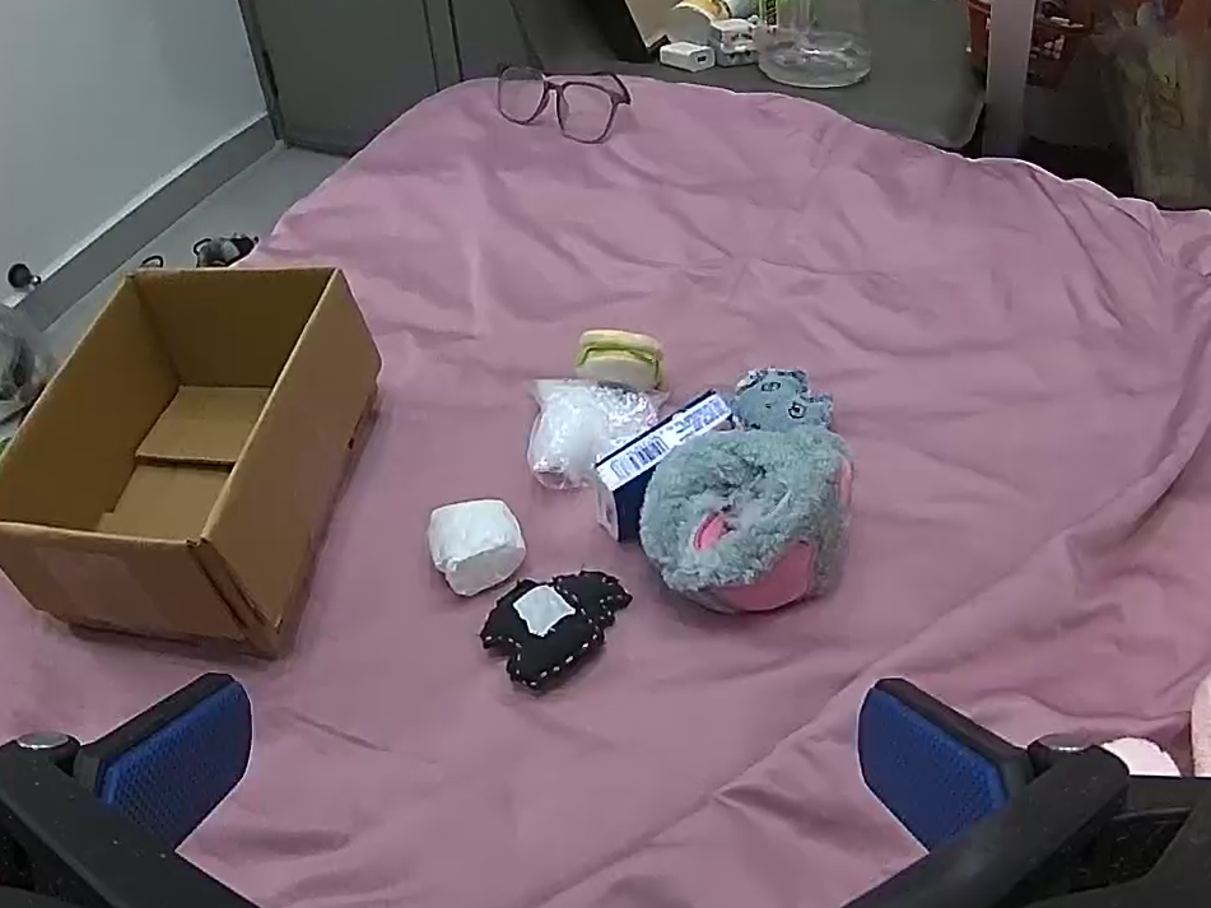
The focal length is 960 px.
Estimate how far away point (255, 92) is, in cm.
180.8
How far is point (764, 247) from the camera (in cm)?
64.2
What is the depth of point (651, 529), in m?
0.422
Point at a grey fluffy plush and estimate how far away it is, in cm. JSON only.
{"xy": [774, 479], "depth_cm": 40.6}
